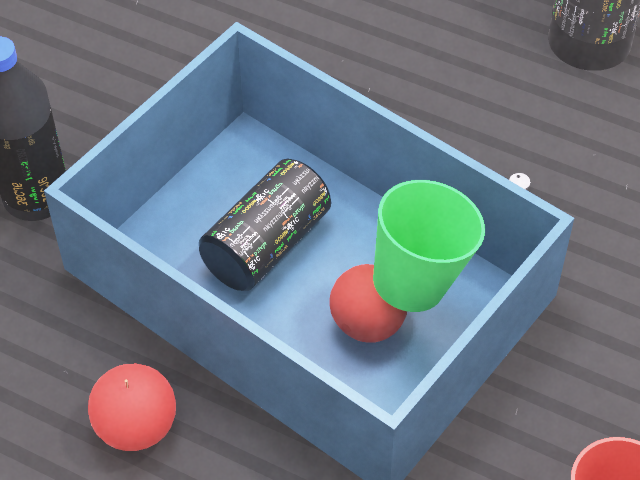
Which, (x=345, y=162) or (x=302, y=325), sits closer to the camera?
(x=302, y=325)

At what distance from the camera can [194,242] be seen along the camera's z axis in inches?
53.26

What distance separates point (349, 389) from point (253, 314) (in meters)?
0.206

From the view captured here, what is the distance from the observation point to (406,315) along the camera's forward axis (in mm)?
1266

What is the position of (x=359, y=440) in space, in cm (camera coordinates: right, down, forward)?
(3.2, 16.3, 116.0)

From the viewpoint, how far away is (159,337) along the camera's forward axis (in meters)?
1.294

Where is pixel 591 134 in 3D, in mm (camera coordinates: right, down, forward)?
(273, -106, 1433)

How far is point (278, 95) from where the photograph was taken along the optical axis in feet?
4.539

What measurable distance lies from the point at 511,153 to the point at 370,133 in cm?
17.3

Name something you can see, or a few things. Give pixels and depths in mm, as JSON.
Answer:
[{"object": "can", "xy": [265, 224], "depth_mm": 1287}]

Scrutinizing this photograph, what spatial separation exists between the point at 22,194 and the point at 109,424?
0.272 metres

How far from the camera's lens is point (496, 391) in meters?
1.260

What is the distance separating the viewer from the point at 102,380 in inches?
47.19

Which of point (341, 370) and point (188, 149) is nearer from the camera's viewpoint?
point (341, 370)

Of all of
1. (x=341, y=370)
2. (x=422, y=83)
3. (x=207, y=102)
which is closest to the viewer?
(x=341, y=370)

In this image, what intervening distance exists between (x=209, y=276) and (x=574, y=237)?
34.9 cm

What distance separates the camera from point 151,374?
3.938 ft

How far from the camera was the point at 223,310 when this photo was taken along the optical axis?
3.833 feet
